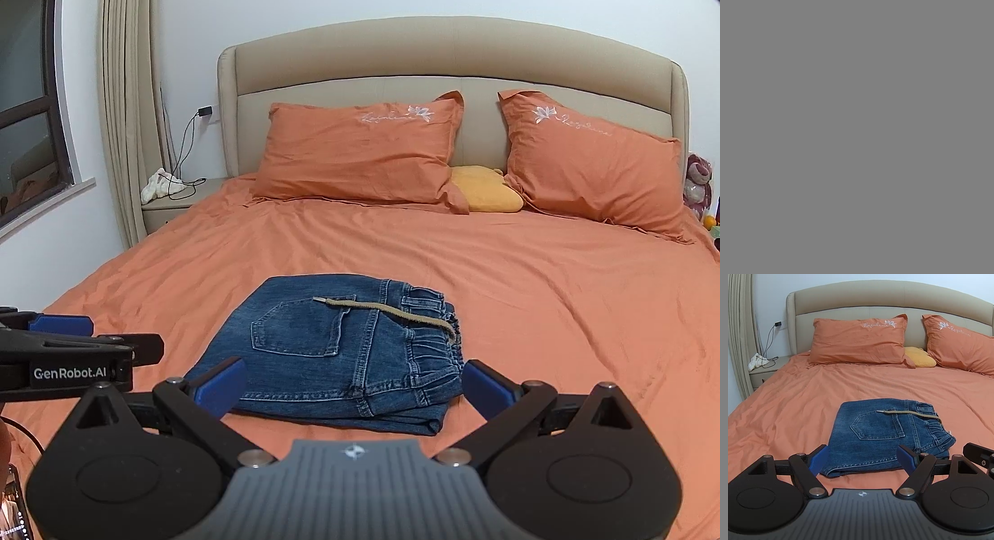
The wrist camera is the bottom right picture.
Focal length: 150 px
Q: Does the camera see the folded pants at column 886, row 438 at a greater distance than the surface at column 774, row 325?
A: No
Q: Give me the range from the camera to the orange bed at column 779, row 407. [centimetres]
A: Approx. 55.7cm
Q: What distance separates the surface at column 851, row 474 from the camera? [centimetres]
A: Approx. 33.8cm
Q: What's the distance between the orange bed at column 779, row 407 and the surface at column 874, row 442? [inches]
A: Approx. 16.5in
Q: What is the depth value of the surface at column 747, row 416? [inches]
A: Approx. 20.2in
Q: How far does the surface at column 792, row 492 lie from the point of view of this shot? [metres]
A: Approx. 0.055m
